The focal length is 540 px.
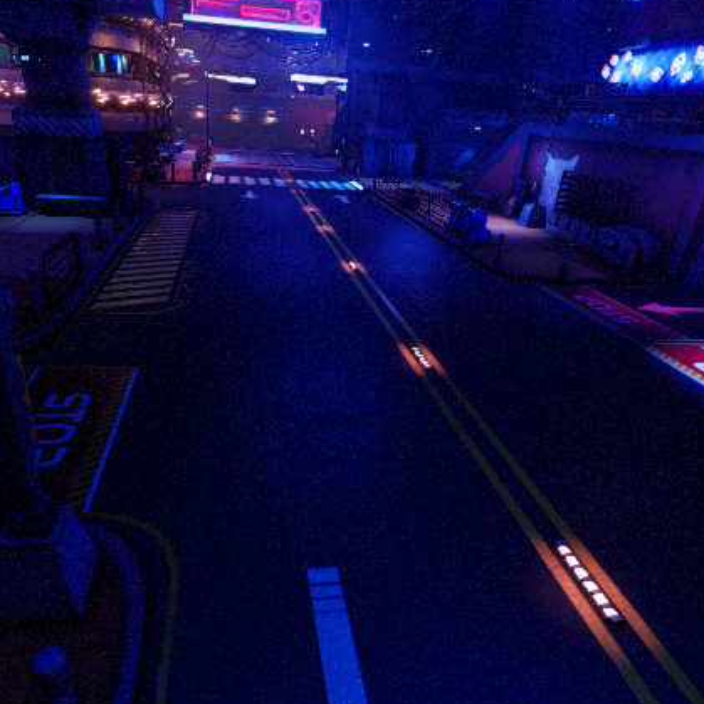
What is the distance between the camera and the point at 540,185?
27.4 m

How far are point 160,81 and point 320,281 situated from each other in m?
43.6

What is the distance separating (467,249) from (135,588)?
746 inches

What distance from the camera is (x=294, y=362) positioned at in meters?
11.1

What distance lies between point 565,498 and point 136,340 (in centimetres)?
880

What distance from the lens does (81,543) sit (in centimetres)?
520

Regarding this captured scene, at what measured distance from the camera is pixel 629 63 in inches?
1613

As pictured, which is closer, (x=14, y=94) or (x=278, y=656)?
(x=278, y=656)

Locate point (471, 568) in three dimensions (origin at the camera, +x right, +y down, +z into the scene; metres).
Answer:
(1.39, 2.57, 6.32)

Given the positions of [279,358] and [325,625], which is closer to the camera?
[325,625]

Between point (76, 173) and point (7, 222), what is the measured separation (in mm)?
3671

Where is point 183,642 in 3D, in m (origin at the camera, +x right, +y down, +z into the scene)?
(-1.64, 2.83, 4.99)

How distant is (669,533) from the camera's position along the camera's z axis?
7.31m

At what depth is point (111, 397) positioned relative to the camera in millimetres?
9068

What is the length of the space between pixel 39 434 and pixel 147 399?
5.88ft

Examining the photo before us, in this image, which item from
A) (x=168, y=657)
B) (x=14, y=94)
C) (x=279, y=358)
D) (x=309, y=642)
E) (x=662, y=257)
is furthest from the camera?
(x=14, y=94)

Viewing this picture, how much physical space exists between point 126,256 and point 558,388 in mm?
13660

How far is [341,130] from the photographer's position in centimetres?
6381

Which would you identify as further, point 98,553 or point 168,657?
point 98,553

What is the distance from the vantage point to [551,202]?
27532 mm

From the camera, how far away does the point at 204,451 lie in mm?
7906

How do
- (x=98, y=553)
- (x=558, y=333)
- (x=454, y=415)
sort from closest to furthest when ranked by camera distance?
1. (x=98, y=553)
2. (x=454, y=415)
3. (x=558, y=333)

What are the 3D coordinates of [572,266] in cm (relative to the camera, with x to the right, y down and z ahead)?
(805, -311, 2059)
